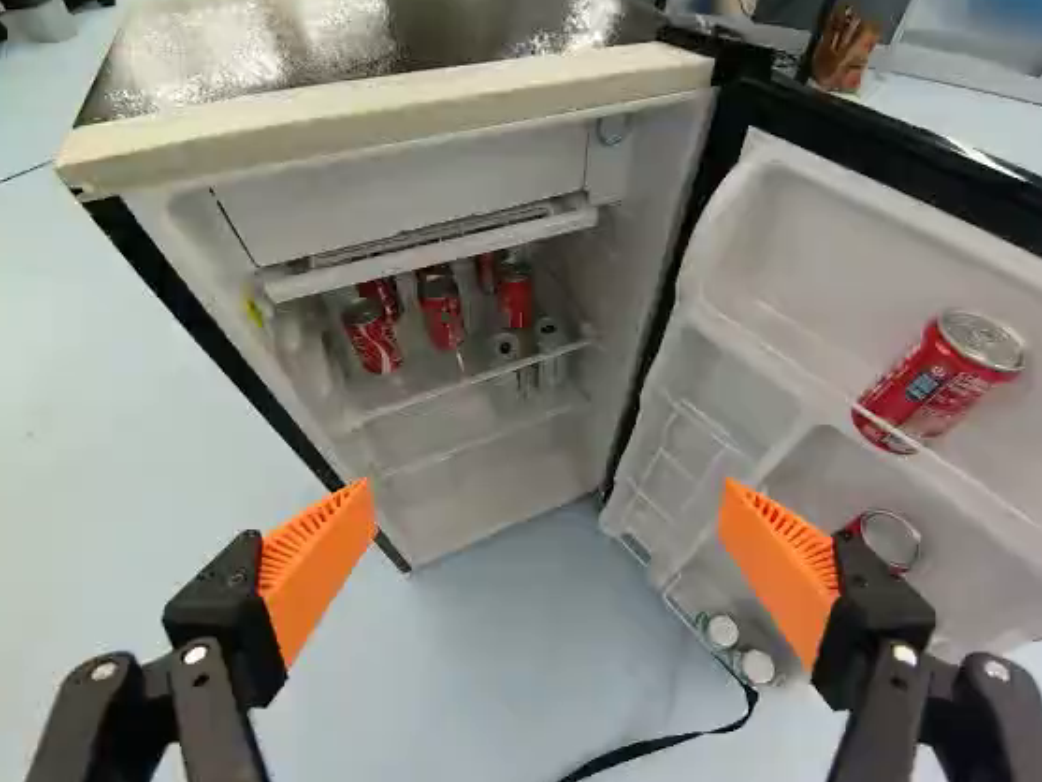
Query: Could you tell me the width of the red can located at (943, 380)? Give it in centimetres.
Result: 5.0 cm
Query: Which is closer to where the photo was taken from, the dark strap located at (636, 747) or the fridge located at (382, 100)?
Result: the fridge
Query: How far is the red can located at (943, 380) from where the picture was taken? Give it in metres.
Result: 0.280 m
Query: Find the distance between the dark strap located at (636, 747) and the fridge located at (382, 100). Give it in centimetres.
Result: 90.6 cm
